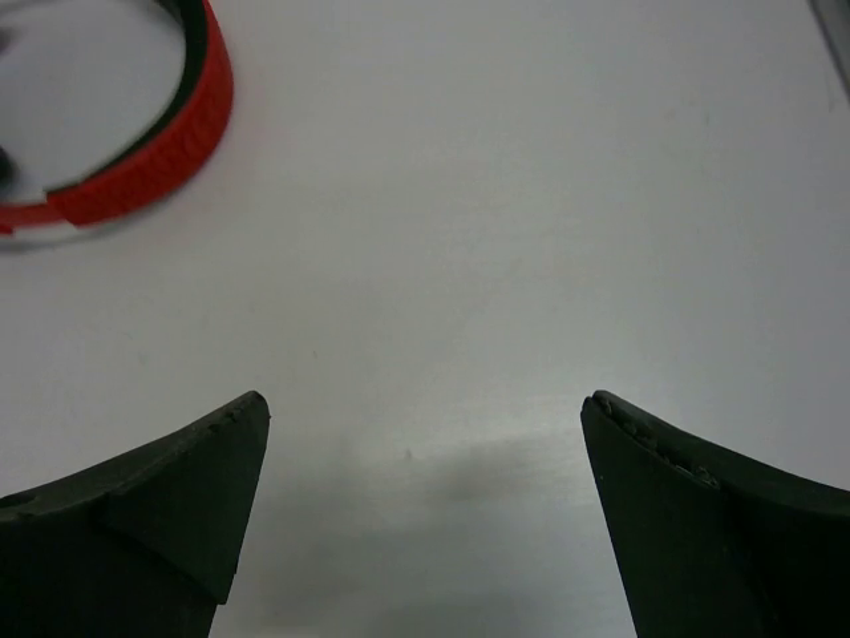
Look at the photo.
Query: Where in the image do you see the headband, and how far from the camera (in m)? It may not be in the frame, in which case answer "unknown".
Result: (160, 153), 0.24 metres
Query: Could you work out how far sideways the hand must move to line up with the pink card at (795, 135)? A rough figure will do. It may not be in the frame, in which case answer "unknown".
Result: unknown
